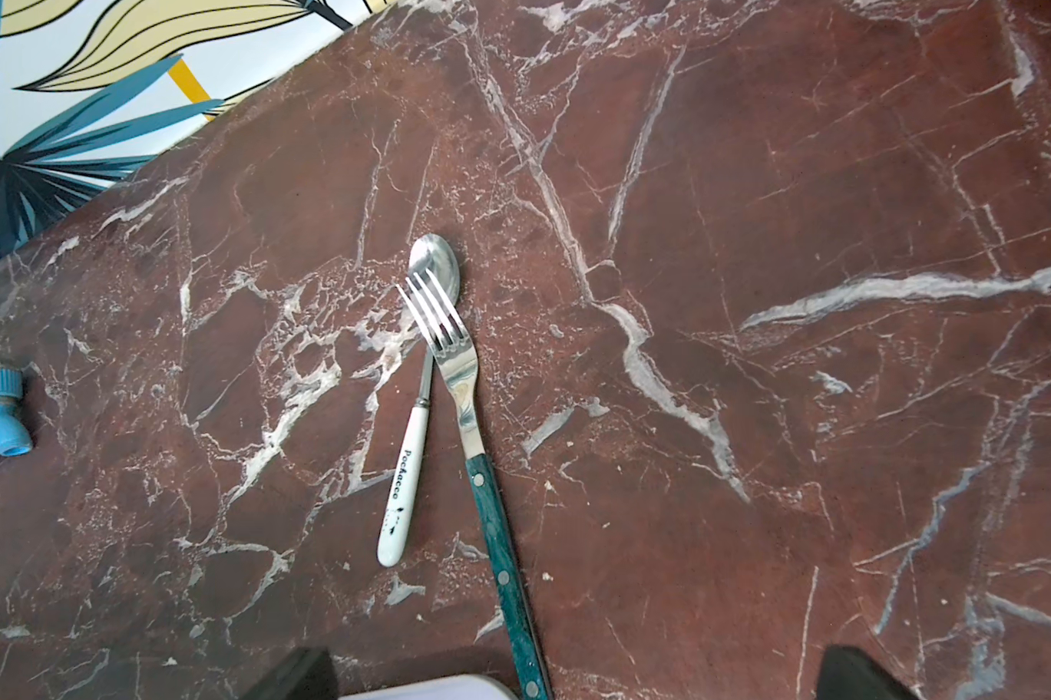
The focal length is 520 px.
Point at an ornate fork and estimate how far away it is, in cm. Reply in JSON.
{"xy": [427, 301], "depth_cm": 29.4}
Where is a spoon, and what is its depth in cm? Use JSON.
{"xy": [432, 256], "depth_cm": 30.1}
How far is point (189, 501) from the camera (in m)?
0.353
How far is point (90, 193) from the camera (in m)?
0.534
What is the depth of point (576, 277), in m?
0.282
